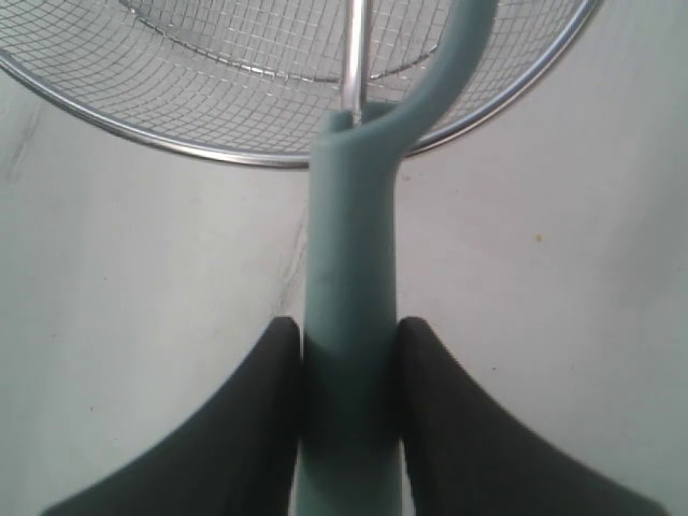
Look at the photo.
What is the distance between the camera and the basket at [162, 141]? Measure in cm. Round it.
22 cm.

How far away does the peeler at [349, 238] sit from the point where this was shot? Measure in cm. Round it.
10 cm.

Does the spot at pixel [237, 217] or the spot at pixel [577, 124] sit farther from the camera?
The spot at pixel [237, 217].

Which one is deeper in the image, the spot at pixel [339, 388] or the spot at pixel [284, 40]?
The spot at pixel [284, 40].

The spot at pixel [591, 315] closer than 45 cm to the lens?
Yep.

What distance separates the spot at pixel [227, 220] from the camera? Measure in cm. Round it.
28 cm.

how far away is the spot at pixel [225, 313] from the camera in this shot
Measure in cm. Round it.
28 cm.

